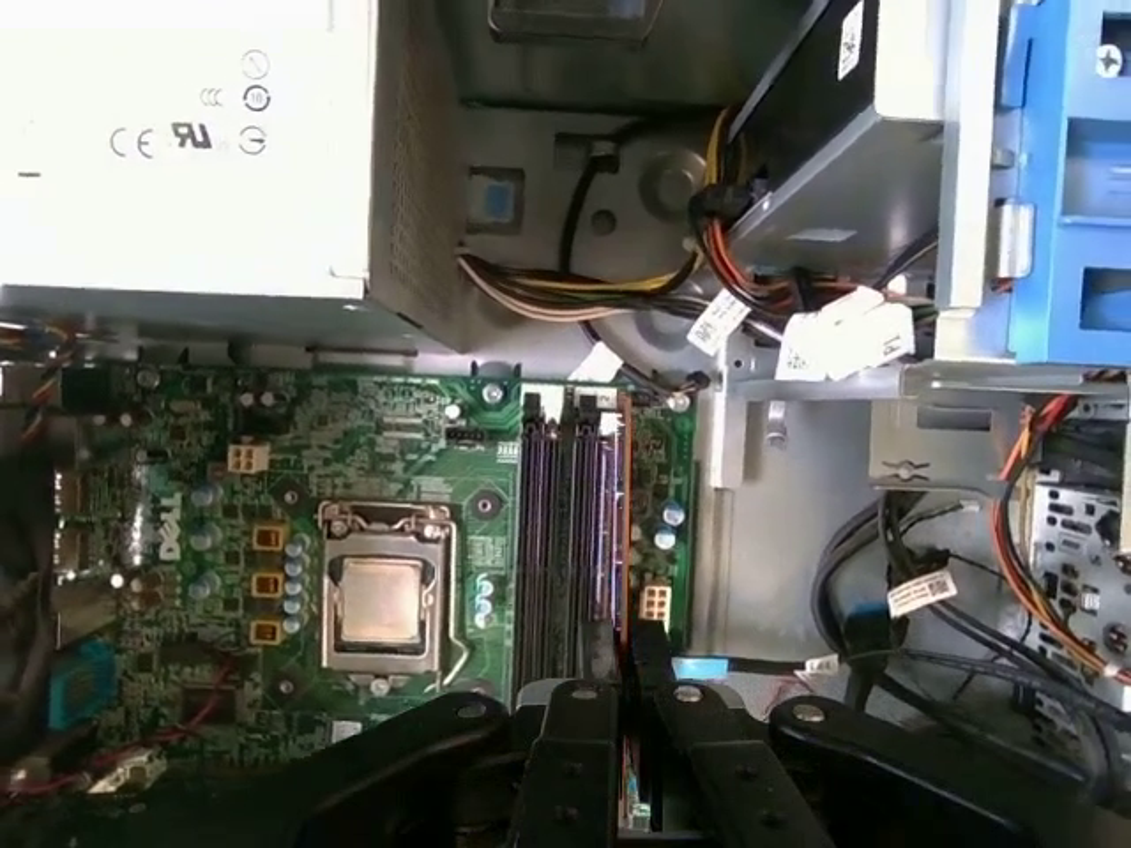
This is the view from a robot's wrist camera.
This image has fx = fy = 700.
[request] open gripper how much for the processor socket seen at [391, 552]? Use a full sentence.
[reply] From the image, the width of the processor socket seen at [391, 552] is estimated at 49 millimeters.
